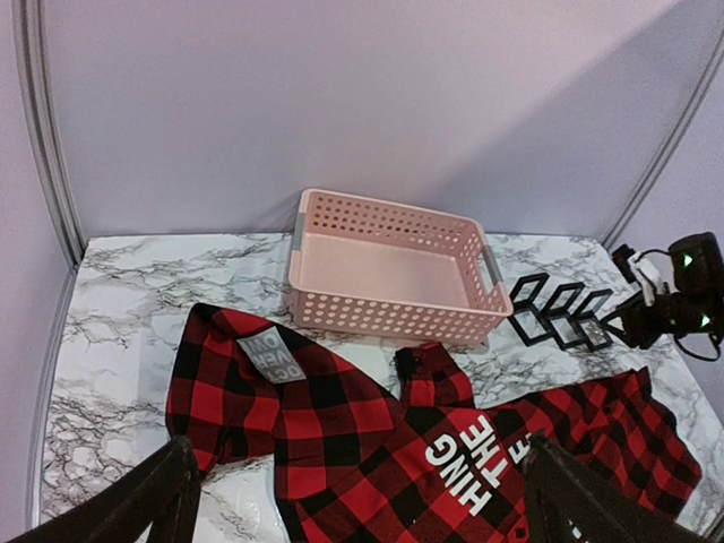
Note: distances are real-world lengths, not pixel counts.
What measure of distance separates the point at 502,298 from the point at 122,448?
0.501 meters

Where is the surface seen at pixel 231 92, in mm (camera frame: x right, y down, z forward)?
(-161, -221, 438)

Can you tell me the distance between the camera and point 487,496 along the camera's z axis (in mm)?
370

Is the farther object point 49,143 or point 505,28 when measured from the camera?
point 505,28

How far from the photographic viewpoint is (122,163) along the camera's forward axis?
45.7cm

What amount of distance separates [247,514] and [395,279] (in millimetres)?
395

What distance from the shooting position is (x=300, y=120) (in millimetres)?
495

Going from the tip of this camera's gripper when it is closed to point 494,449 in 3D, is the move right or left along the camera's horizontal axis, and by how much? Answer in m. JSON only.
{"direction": "right", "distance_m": 0.159}

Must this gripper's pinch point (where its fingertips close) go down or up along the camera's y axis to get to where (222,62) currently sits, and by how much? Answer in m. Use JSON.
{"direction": "up", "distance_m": 0.301}

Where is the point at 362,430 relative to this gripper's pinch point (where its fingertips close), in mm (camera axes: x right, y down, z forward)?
(4, 122, 293)

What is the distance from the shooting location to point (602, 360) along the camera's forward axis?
572 mm

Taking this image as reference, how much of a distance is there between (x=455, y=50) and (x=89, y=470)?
0.678 metres

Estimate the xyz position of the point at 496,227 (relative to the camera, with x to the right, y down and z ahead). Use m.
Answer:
(0.283, -0.079, 0.758)

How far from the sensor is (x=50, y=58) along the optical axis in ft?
1.046

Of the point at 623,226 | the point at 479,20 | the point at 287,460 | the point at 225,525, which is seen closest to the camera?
the point at 225,525

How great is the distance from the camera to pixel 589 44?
0.490m

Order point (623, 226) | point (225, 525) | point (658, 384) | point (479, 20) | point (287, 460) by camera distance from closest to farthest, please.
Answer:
point (225, 525) < point (287, 460) < point (479, 20) < point (658, 384) < point (623, 226)

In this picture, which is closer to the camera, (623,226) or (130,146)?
(130,146)

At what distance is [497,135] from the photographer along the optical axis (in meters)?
0.591

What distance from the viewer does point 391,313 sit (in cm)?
47.1

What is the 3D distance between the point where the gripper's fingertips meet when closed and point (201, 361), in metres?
0.314

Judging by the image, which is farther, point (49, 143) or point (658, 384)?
point (658, 384)

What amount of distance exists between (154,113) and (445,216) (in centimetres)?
46.2

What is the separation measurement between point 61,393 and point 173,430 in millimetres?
167

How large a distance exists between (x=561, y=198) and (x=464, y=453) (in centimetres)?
60.0

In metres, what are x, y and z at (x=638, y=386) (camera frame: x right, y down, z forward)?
(0.480, 0.205, 0.520)

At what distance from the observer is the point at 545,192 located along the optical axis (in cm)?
72.0
